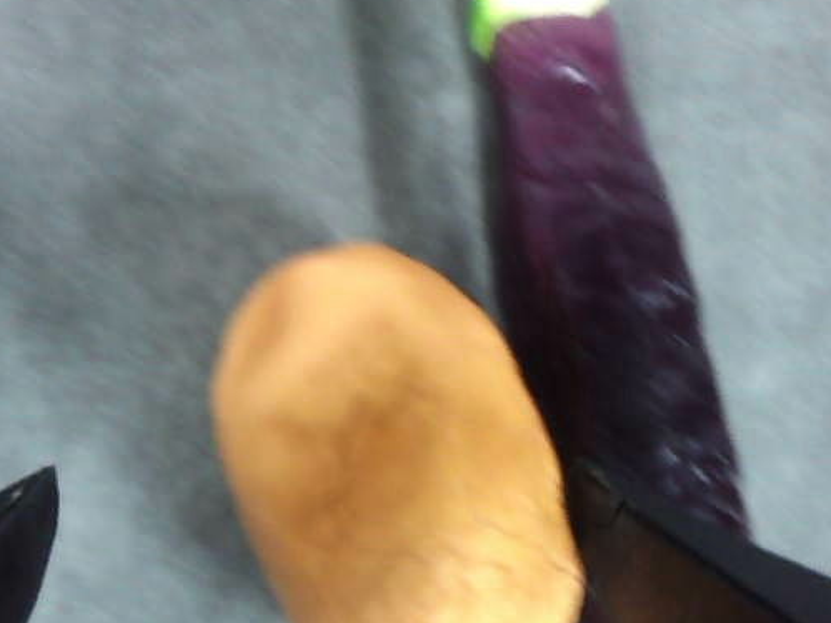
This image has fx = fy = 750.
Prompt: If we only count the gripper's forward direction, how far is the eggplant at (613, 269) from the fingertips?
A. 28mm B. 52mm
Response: A

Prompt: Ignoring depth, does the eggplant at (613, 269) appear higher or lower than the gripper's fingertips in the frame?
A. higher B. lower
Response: A

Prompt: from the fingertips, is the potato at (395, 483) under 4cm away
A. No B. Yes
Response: B

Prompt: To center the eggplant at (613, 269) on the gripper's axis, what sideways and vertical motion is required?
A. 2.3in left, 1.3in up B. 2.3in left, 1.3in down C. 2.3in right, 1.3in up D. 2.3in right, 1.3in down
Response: C

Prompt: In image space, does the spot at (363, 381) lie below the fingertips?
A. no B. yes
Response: A

